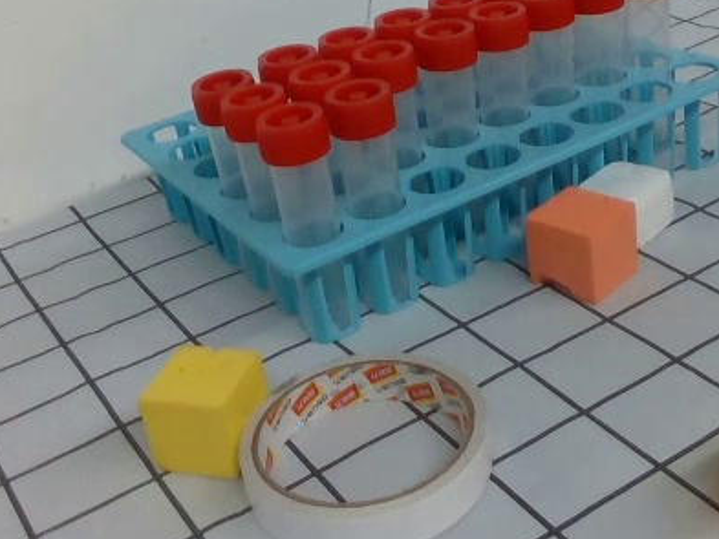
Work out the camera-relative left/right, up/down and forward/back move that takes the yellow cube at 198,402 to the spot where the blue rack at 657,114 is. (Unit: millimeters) right by 200 mm / up by 116 mm / forward by 137 mm
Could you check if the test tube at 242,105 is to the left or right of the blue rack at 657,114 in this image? left
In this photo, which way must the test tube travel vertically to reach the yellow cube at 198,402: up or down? down
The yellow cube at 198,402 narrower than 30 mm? no
